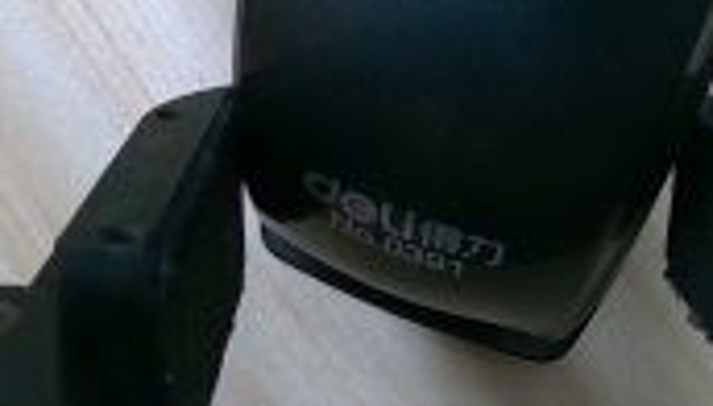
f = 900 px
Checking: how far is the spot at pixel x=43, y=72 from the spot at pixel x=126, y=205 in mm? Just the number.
81
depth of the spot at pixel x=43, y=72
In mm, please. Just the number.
147
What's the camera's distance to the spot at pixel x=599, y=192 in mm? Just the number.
79
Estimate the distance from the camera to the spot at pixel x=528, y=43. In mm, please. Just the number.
74
